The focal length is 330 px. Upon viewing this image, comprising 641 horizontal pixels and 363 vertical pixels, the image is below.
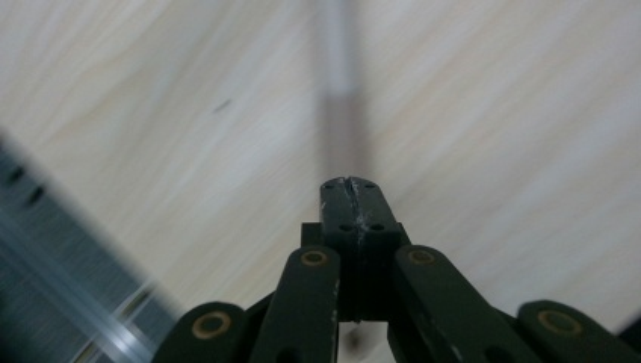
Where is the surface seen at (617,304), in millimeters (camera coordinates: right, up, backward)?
(136, -57, -150)

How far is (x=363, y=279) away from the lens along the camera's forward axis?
81 mm

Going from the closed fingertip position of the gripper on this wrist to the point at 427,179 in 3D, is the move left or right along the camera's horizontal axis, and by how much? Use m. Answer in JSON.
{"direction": "right", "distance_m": 0.040}

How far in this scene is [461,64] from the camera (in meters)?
0.149

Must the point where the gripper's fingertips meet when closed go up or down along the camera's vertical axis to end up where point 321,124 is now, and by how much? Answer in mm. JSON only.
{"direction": "up", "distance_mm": 35}

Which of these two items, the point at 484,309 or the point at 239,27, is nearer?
the point at 484,309

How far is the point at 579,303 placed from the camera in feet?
0.496

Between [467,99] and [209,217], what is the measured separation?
0.450 ft

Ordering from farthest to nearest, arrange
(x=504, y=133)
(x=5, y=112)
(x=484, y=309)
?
1. (x=5, y=112)
2. (x=504, y=133)
3. (x=484, y=309)

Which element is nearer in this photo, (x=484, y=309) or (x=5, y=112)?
(x=484, y=309)

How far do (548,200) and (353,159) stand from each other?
0.091 m

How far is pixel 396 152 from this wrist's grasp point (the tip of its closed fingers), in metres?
0.053

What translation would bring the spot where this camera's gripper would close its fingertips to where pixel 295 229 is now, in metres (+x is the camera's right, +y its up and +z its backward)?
(-0.022, -0.016, -0.049)

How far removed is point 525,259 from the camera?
152 millimetres

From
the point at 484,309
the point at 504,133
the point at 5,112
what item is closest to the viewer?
the point at 484,309

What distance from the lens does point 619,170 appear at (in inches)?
5.73

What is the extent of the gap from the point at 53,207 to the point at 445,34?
219 millimetres

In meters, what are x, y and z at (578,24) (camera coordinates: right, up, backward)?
(0.113, 0.069, -0.143)

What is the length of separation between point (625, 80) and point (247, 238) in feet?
0.612

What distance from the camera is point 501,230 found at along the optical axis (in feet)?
0.500

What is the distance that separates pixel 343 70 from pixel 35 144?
0.549 feet

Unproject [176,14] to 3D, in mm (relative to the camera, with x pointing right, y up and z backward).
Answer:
(-71, 83, -161)

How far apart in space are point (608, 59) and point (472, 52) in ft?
0.190

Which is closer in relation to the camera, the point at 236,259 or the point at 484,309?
the point at 484,309

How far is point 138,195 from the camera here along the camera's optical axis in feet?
0.557

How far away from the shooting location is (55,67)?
16.9 cm

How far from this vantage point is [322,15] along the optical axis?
154mm
